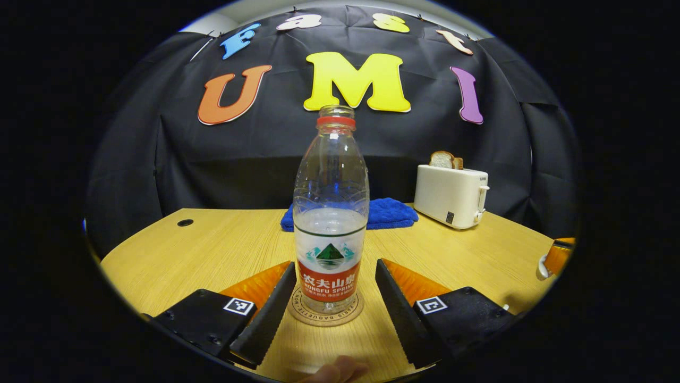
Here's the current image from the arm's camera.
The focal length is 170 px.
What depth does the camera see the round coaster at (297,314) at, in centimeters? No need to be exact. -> Maybe 13 cm.
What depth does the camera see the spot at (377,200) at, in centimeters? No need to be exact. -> Maybe 48 cm.
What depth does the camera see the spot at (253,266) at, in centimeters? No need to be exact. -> Maybe 21 cm.
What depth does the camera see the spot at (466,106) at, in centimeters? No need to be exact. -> Maybe 40 cm.
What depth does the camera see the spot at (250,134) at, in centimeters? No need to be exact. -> Maybe 44 cm.
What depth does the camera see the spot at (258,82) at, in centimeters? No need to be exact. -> Maybe 41 cm.
